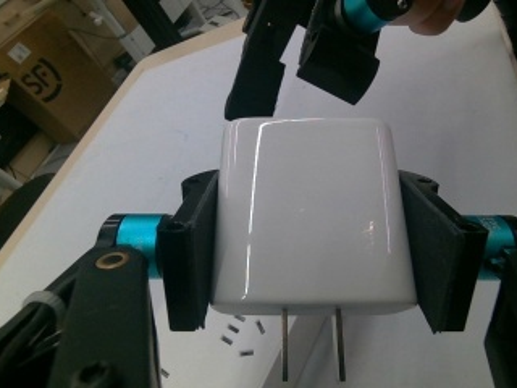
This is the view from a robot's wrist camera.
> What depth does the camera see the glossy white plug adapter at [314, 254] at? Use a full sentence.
The estimated depth of the glossy white plug adapter at [314, 254] from the camera is 8.7 cm.
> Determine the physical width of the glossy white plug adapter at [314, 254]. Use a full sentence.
Side to side, the width of the glossy white plug adapter at [314, 254] is about 4.8 cm.
